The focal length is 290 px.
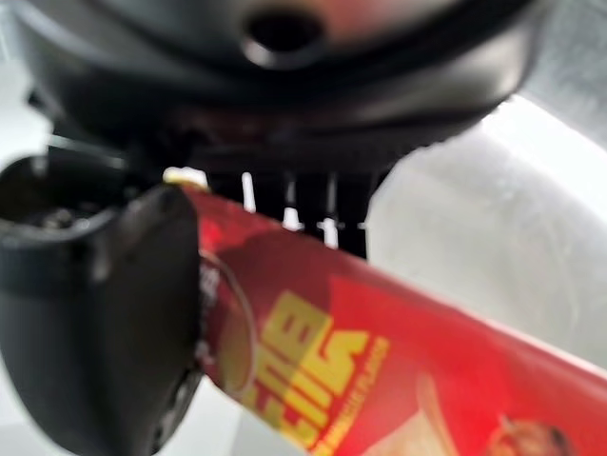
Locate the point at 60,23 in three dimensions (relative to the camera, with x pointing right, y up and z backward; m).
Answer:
(-0.038, 0.032, -0.044)

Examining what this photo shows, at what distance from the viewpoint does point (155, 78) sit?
0.05 meters

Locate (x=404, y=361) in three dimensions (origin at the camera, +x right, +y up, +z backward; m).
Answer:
(0.026, -0.034, -0.072)

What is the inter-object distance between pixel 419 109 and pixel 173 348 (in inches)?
3.16

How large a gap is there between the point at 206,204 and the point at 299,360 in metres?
0.06

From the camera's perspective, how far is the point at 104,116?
0.05 meters

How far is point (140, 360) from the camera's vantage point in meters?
0.07

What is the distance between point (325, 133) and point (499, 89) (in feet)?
0.11

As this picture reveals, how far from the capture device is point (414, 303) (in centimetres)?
7.7

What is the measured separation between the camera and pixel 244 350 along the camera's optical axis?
0.08 meters

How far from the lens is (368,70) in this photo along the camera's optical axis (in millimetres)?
50

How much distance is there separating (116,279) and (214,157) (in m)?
0.03

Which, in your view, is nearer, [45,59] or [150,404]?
[45,59]

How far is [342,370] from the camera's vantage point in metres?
0.07

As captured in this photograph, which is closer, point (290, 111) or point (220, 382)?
point (290, 111)

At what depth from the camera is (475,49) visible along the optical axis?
1.93 inches

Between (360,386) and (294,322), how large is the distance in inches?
0.92

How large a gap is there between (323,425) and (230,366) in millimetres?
31

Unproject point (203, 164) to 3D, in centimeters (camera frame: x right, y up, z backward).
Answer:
(-2.4, 1.5, -7.0)

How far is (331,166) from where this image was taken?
72 mm
